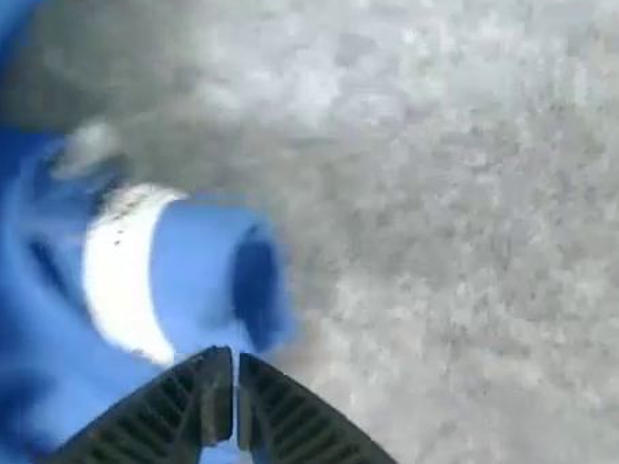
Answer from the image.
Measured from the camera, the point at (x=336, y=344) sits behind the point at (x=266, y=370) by 0.03 m.
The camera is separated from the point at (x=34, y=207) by 0.14 m.
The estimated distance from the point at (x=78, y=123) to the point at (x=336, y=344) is 0.08 m.
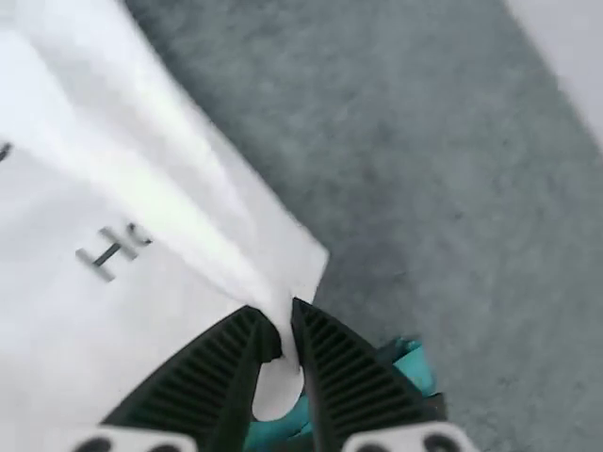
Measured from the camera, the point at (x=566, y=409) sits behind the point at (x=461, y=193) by 0.08 m.
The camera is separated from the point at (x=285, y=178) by 0.23 m.
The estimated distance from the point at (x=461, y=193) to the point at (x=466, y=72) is 0.08 m.
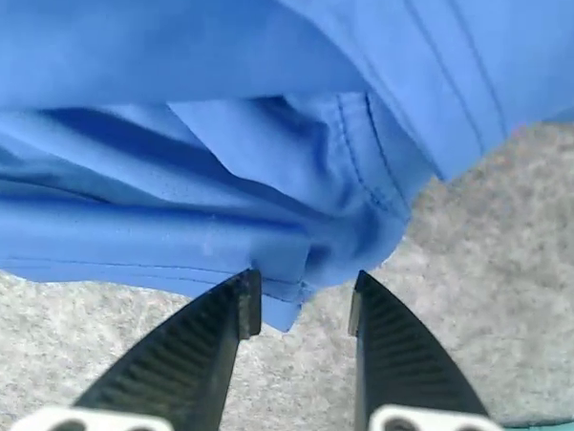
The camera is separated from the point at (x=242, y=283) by 0.12 m.
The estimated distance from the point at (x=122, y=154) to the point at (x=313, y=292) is 0.08 m.
